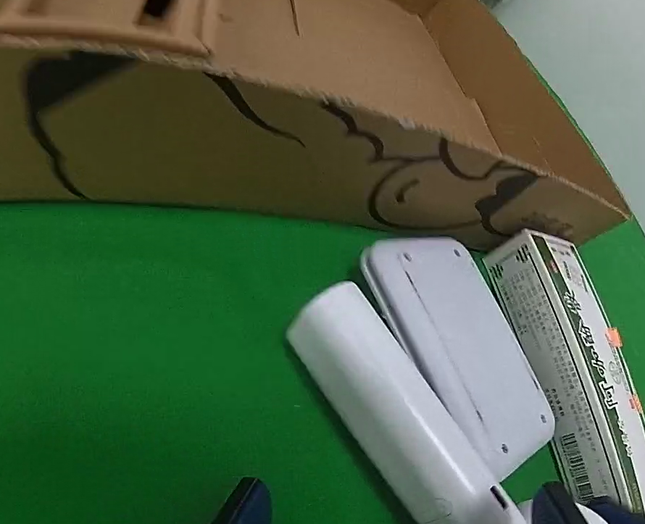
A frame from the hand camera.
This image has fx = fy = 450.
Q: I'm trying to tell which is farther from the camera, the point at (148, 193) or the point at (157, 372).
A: My answer is the point at (148, 193).
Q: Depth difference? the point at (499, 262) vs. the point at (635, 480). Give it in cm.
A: Depth difference is 7.3 centimeters.
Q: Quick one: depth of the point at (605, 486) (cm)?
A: I'd estimate 15.8 centimeters.
